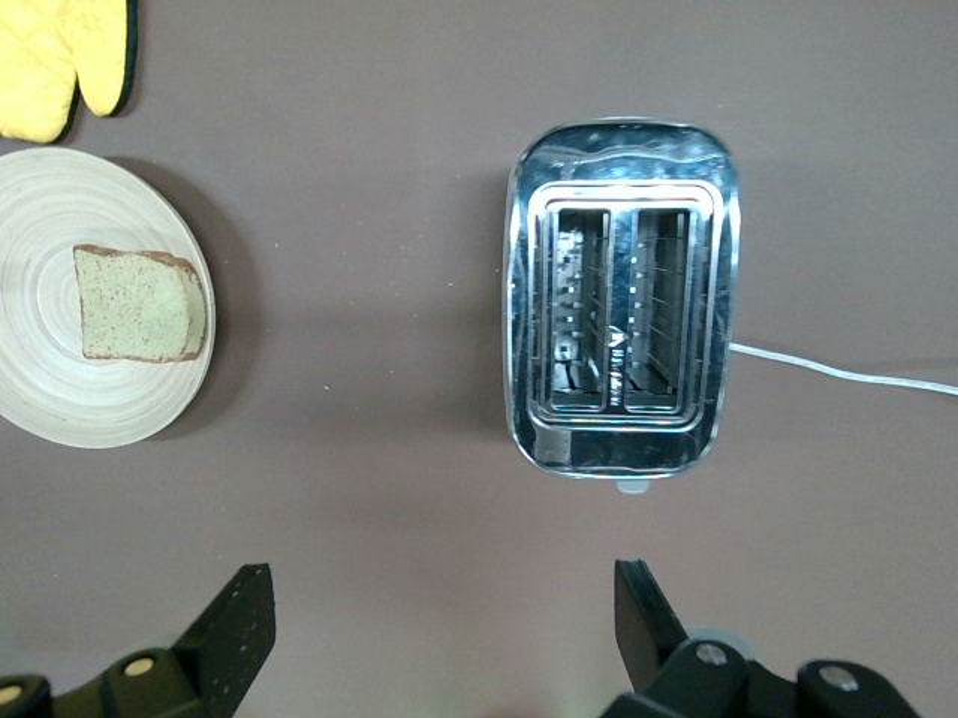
Operator: Relative to the gripper, how far over to the left or right is the toaster @ (623, 337), in mm?
Robot: right 110
Operator: Would a 500 millimetres advance of the TCP along its approach vector fall short of the toaster @ (623, 337)? (Y/N)
Robot: N
Operator: wrist cam: the toaster @ (623, 337) above or below the jaws' center line, how far
Measure in mm.
Robot: up 49
